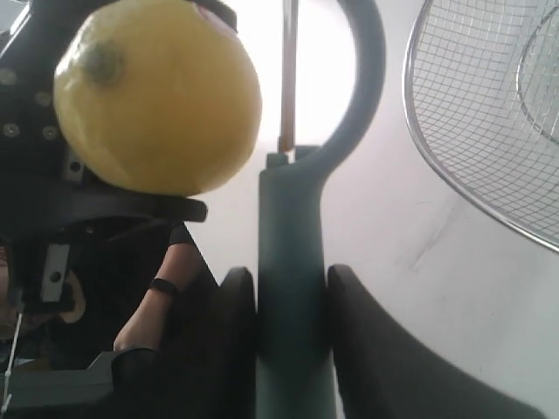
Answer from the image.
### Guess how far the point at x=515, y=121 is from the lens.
~295 millimeters

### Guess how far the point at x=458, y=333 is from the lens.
~305 millimeters

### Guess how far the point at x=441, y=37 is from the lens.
~328 millimeters

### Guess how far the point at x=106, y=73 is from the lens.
~115 millimeters

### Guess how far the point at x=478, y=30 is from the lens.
~321 millimeters

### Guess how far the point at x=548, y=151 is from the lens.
~274 millimeters

